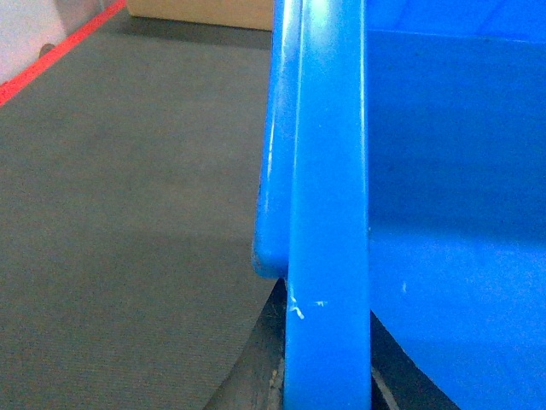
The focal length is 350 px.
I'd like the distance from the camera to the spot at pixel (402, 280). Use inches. roughly 9.2 inches
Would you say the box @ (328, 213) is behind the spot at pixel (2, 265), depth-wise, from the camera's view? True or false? false
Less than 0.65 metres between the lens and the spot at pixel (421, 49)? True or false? true
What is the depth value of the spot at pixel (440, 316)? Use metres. roughly 0.222 metres
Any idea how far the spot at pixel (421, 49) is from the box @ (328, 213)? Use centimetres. roughly 26.2 centimetres
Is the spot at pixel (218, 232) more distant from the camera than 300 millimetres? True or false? true
